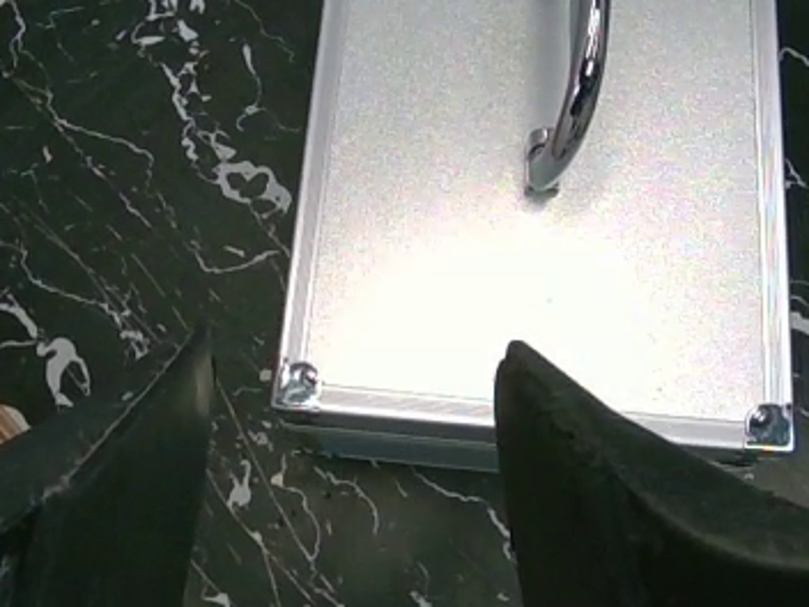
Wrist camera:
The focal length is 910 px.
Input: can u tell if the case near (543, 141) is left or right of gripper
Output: right
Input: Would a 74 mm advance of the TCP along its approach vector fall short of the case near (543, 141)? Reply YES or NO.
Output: YES.
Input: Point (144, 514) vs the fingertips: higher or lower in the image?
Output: Lower.
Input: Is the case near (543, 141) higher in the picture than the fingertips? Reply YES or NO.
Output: YES.
